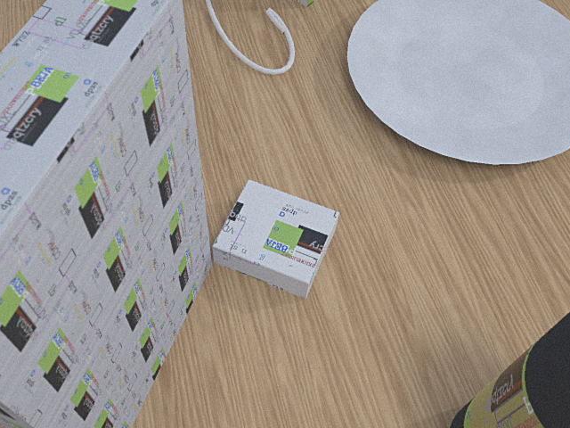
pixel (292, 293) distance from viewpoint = 51.9 cm
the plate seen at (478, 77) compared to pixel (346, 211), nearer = pixel (346, 211)
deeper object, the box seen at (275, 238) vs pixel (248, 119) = pixel (248, 119)
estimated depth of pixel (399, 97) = 63.4 cm
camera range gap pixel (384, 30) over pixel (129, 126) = 39.5 cm
